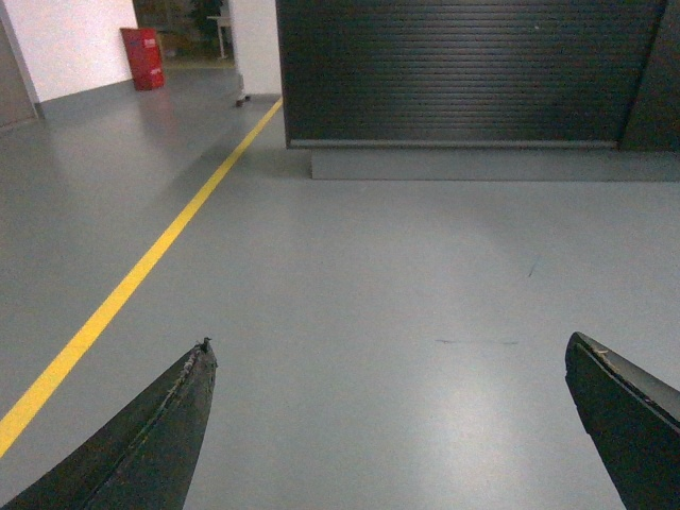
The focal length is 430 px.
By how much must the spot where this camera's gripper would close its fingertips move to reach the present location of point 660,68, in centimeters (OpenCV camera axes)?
(110.5, -73.0, 142.6)

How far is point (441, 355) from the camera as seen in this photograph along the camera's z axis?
0.932 m

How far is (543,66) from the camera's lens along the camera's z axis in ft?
5.004

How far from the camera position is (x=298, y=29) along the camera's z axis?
4.882 ft

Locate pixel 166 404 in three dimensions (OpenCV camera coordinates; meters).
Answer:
(-0.034, 0.026, 0.078)

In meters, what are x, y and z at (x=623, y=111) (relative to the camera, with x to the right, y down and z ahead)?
(1.028, -0.582, 1.599)

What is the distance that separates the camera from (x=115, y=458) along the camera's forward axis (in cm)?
6.7

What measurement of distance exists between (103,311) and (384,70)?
1.203 m

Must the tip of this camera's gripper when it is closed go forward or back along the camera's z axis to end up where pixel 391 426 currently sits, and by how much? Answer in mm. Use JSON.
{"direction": "forward", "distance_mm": 675}

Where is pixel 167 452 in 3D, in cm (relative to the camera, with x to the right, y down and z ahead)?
(-3.4, 3.5, 7.8)

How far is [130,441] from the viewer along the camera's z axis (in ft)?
0.229

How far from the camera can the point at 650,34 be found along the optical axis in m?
1.475

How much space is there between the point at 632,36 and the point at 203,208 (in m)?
1.643

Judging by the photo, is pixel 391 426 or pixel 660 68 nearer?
pixel 391 426

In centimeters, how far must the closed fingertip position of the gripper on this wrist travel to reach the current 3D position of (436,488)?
67.7

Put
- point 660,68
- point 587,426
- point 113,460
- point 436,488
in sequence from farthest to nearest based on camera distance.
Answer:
point 660,68 > point 436,488 > point 587,426 > point 113,460

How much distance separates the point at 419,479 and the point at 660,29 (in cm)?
169.0

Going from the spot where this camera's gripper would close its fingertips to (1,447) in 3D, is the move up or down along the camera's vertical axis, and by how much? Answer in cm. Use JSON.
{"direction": "down", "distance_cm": 29.1}

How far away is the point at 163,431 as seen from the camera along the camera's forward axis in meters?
0.076

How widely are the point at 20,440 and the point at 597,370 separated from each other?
3.118 feet

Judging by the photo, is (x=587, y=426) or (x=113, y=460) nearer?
(x=113, y=460)

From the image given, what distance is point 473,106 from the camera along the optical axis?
62.74 inches

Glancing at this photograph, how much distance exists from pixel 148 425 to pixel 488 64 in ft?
5.631

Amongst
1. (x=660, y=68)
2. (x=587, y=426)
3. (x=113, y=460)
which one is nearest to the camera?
(x=113, y=460)

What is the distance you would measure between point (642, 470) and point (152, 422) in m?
0.088

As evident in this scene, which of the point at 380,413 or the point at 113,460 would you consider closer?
the point at 113,460

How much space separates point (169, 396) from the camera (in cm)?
7.9
